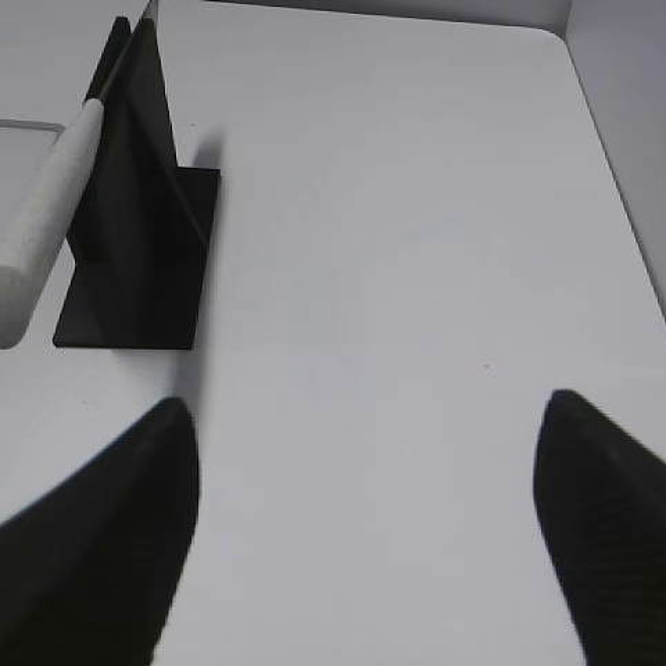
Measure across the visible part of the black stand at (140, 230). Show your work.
Physical size ≈ 17.1 cm
Edges: (124, 347), (162, 78)
Apparent size = √((162 - 124)² + (347 - 78)²) = 272 px
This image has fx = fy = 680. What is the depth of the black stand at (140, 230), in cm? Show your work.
Depth = focal length × physical size / apparent size = 680 × 17.1 / 272 = 42.8 cm
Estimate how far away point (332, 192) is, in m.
0.495
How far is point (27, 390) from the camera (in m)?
0.374
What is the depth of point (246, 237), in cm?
45.9
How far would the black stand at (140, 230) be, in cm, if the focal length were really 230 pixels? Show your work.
Depth = focal length × physical size / apparent size = 230 × 17.1 / 272 = 14.5 cm
